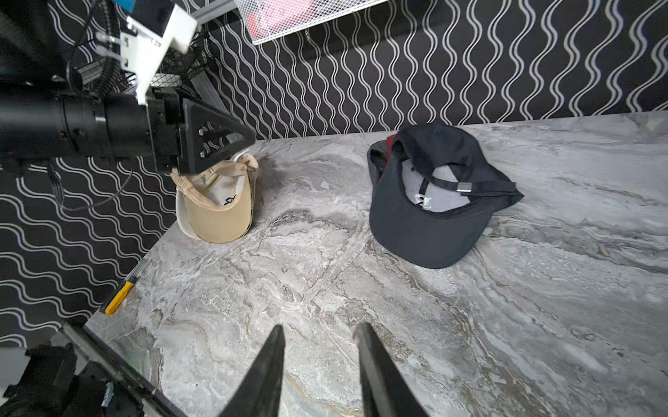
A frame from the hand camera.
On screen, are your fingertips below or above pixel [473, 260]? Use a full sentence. The fingertips appear below pixel [473, 260] in the 2D image.
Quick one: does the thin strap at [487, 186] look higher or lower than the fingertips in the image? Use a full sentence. The thin strap at [487, 186] is higher in the image.
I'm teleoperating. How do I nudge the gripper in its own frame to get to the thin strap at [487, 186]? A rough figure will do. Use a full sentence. Move 26 centimetres to the right, 5 centimetres down and 28 centimetres forward.
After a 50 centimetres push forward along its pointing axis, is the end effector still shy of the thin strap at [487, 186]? no
